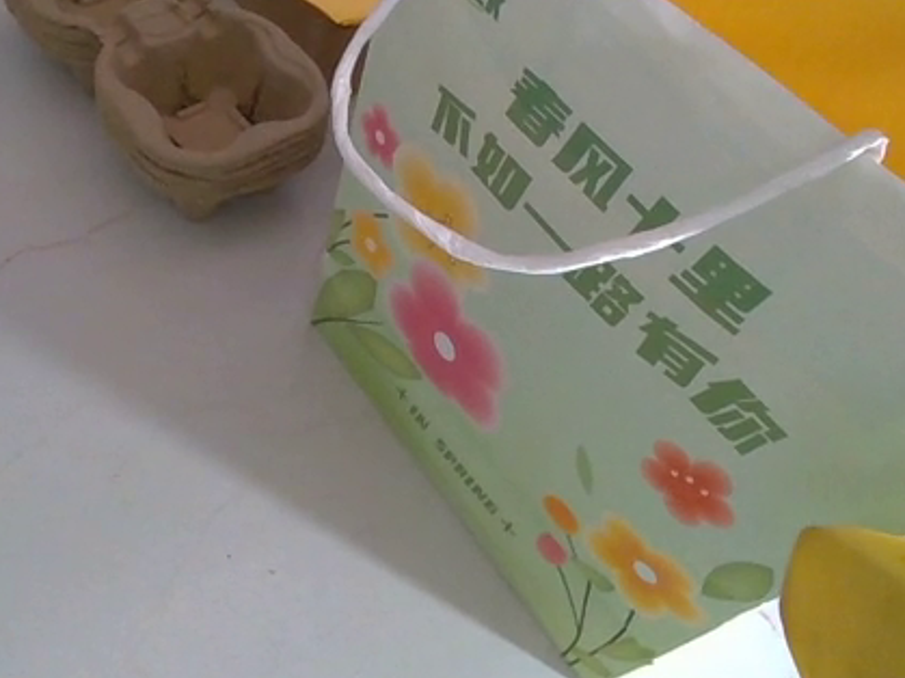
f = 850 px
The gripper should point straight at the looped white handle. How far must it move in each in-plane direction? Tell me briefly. Adjust 3.9 in to the right and 0.9 in up.
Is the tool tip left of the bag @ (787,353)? Yes.
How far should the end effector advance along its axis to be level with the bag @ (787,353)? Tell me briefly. Roughly 3.9 in.
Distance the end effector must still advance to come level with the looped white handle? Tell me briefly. 3.5 in from the fingertips.
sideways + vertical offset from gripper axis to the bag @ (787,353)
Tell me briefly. You'd move 4.0 in to the right and 1.3 in down.
